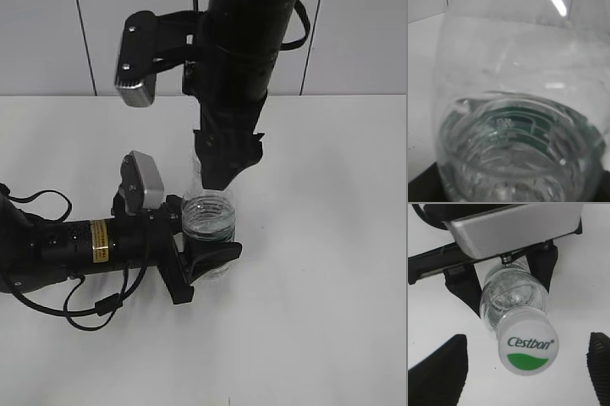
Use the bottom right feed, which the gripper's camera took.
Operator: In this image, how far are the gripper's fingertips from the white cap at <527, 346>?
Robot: about 11 millimeters
